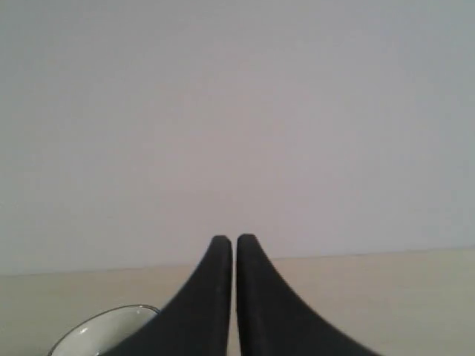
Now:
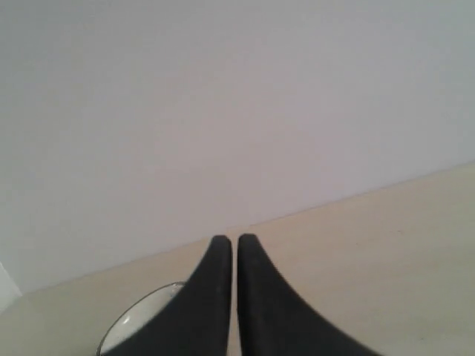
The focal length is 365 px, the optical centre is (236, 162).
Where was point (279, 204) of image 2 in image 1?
hidden
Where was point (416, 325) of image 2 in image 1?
out of view
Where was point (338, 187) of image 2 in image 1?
[320, 243]
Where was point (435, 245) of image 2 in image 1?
[405, 323]
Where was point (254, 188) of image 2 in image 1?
[240, 225]
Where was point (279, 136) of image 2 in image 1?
[276, 180]
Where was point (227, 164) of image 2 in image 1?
[219, 195]
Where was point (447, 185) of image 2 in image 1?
[425, 265]
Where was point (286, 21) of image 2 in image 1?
[307, 76]
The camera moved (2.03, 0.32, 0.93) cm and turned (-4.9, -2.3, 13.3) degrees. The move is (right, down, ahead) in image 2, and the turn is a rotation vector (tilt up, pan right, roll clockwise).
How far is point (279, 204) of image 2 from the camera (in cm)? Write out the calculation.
Match in image 1: hidden, so can't triangulate
Depth by eye ≈ 71.4 cm
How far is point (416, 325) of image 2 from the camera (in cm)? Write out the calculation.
Match in image 1: out of view, so can't triangulate
Depth by eye ≈ 37.3 cm
